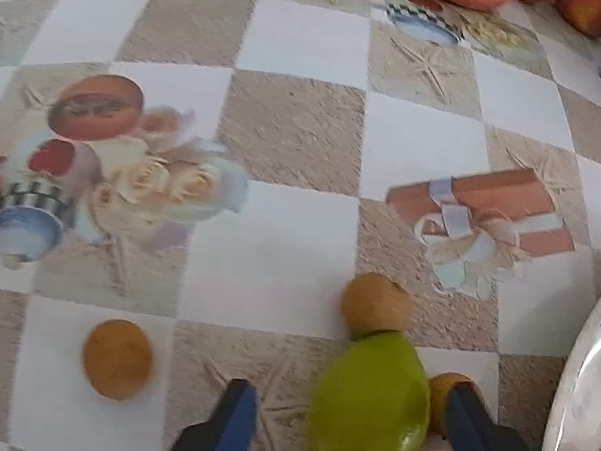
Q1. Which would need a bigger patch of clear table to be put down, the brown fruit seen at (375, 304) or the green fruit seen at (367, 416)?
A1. the green fruit

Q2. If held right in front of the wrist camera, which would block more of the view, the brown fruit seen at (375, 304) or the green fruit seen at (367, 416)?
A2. the green fruit

